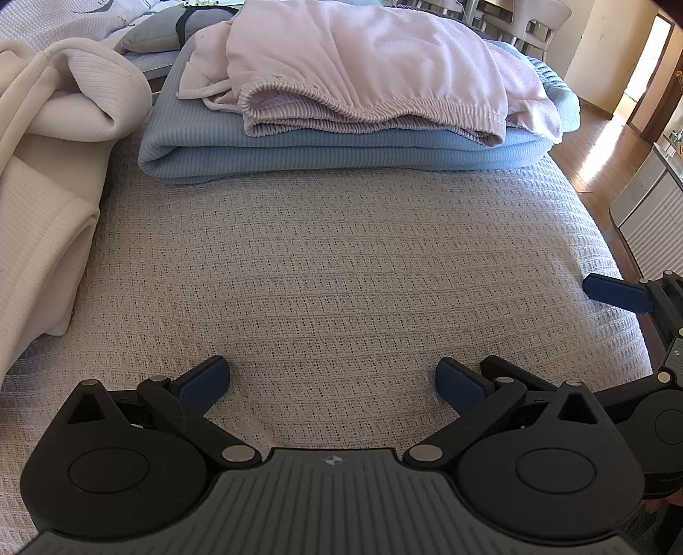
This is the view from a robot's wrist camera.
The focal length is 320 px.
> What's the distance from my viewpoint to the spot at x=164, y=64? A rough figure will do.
11 inches
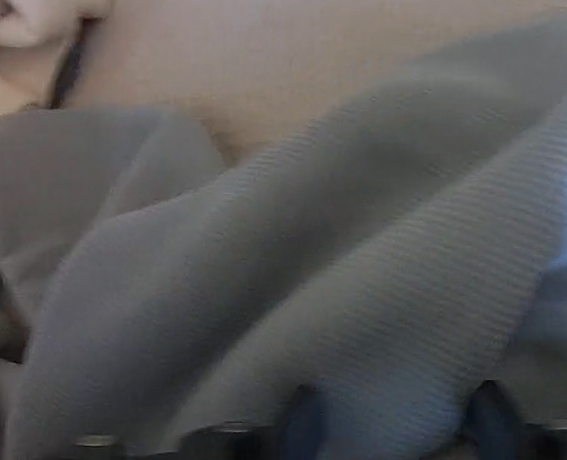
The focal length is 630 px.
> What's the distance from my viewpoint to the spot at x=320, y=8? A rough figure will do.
13 inches
